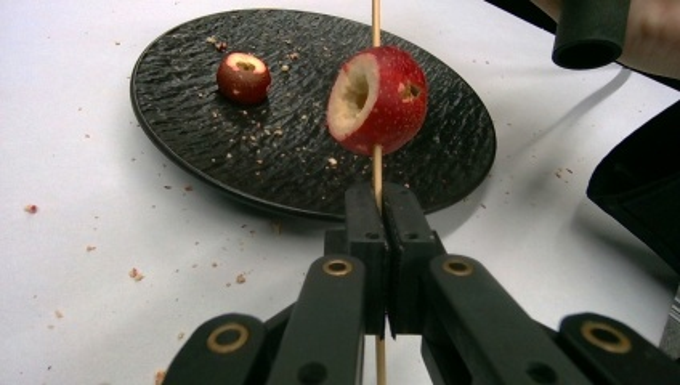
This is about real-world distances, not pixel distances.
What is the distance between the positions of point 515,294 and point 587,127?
20.9cm

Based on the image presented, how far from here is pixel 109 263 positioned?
0.131 metres

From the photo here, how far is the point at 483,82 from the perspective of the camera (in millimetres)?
307

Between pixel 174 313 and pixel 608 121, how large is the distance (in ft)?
1.193

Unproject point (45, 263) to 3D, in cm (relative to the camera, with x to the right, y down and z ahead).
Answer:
(-10.8, 2.6, 12.7)

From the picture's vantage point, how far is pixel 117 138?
175 millimetres

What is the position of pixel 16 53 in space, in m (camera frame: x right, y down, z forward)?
(-0.191, -0.082, 0.205)

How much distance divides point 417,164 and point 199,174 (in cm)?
11.0

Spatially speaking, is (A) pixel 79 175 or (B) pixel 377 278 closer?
(B) pixel 377 278

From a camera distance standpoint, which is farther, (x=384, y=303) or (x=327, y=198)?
(x=327, y=198)

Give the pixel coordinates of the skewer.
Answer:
(377,172)

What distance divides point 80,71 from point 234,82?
9.9 centimetres

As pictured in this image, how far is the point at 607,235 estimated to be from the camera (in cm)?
20.1

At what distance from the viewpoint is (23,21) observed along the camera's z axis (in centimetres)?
22.8

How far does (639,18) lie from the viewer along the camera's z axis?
13.6cm

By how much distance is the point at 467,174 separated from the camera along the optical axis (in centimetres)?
18.0

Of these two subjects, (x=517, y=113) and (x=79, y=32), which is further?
(x=517, y=113)

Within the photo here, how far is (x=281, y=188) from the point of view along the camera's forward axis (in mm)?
149
